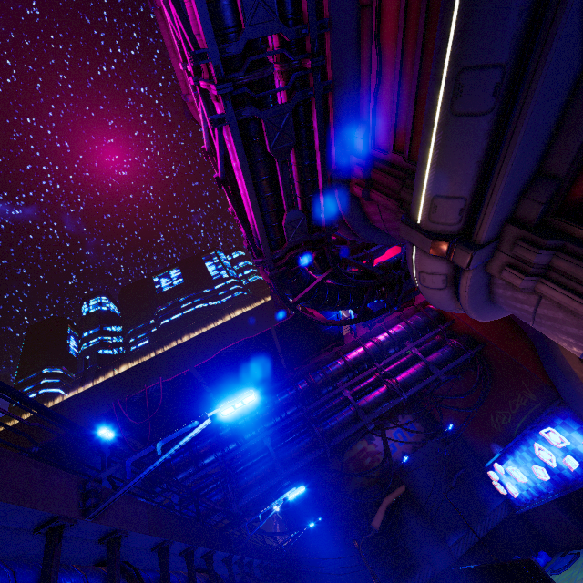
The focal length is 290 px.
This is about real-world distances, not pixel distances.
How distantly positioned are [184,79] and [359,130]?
63.6 ft

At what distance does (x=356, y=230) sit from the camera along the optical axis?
10.4 meters

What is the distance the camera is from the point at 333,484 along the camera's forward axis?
25.2m

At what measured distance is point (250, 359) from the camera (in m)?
15.8

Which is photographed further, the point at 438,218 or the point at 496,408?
the point at 496,408

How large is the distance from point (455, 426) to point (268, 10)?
2859 centimetres

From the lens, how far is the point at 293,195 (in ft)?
26.9

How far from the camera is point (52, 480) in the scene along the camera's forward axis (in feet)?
14.7

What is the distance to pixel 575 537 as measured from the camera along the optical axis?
17672mm

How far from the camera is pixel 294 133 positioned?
7.10 meters

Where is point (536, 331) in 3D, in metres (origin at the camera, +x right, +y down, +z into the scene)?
(12.59, 2.04, 15.00)

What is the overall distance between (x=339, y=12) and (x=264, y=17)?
1.88 m

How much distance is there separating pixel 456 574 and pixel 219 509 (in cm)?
1721

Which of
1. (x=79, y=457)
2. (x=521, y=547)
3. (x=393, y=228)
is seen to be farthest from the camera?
(x=521, y=547)

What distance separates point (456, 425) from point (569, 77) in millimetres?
26375

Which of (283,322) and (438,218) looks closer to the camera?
(438,218)

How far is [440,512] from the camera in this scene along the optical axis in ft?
68.8

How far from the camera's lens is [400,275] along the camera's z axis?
13.2 meters

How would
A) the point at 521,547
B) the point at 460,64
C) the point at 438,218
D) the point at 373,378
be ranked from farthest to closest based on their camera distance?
the point at 521,547, the point at 373,378, the point at 438,218, the point at 460,64

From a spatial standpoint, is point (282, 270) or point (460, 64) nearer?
point (460, 64)

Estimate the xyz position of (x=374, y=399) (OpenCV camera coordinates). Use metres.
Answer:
(4.64, 6.01, 16.23)

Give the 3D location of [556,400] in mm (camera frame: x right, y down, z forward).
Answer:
(13369, 5499, 14727)

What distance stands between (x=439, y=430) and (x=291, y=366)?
1845 centimetres
